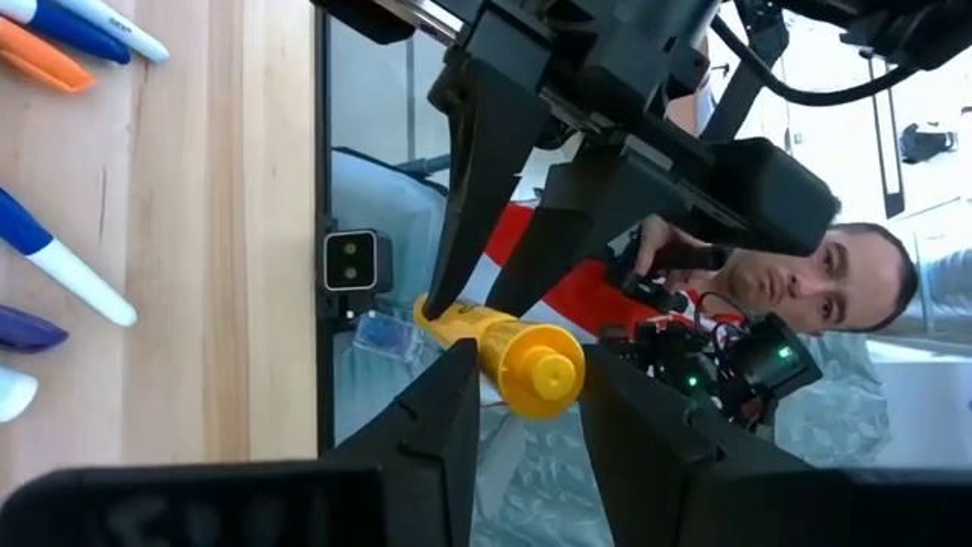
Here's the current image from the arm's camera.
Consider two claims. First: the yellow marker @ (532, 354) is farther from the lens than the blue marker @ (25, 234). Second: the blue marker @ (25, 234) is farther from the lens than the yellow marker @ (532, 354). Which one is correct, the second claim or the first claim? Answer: The second claim.
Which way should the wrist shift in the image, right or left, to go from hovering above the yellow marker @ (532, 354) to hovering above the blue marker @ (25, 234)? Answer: Left.
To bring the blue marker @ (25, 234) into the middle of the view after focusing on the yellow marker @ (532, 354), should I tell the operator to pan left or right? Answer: Left.
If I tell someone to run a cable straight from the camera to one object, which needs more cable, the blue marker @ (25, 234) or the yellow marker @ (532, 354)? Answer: The blue marker.
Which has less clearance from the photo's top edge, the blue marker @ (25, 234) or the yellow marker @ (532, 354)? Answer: The blue marker.
